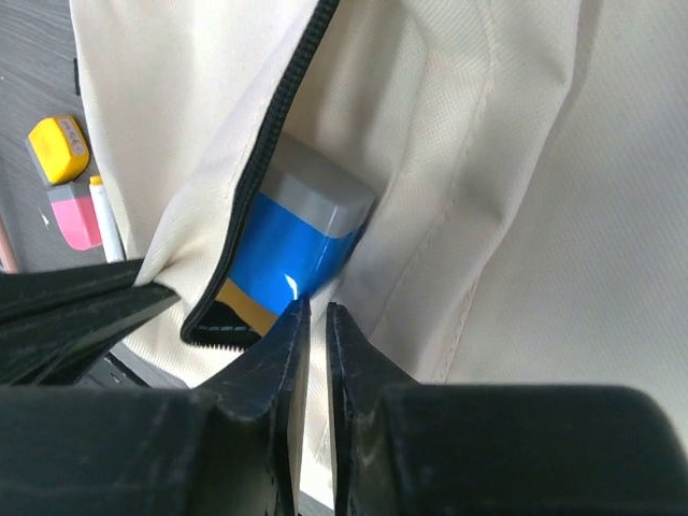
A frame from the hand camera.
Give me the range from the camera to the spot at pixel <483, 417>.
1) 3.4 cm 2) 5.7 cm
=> 1) 3.4 cm
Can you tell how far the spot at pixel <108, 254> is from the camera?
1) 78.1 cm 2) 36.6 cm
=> 2) 36.6 cm
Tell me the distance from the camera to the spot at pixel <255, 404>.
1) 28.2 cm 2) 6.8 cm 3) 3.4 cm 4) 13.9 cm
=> 2) 6.8 cm
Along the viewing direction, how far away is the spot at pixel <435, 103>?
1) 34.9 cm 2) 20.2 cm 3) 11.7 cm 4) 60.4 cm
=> 3) 11.7 cm
